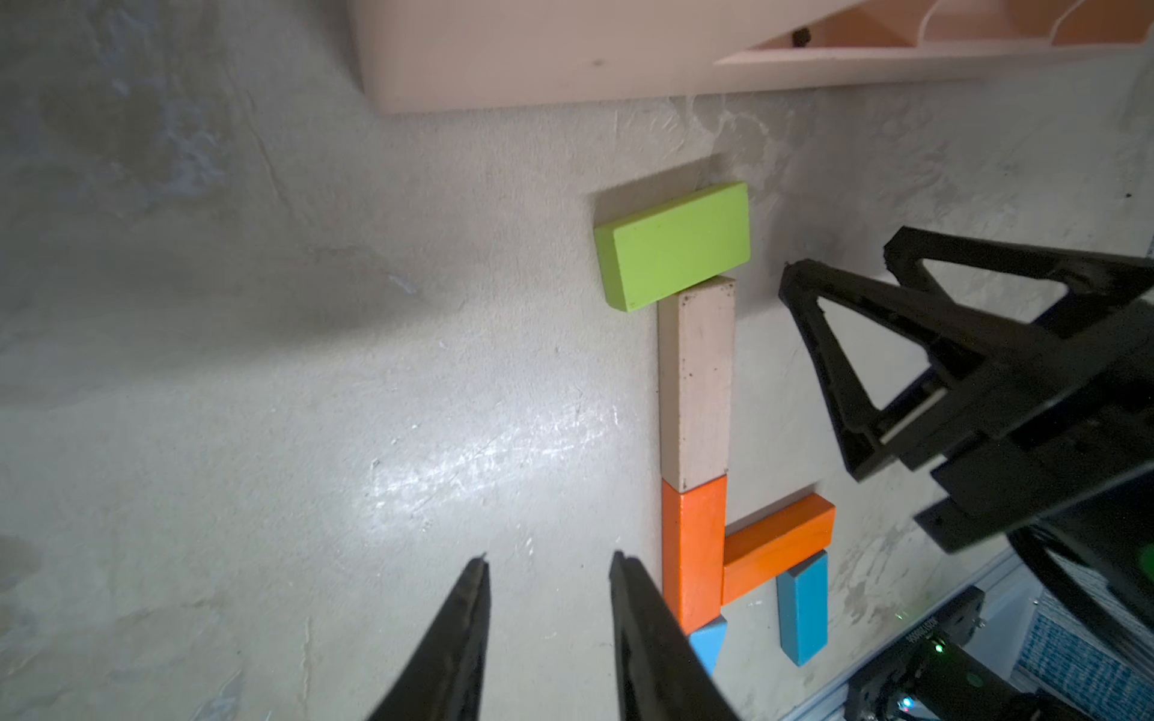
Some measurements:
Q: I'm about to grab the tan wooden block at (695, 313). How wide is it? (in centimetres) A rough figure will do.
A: approx. 3 cm
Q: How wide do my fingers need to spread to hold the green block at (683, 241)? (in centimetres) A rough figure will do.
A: approx. 3 cm
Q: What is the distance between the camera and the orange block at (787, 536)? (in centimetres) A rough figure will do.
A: approx. 23 cm
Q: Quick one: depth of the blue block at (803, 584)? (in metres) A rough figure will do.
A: approx. 0.25 m
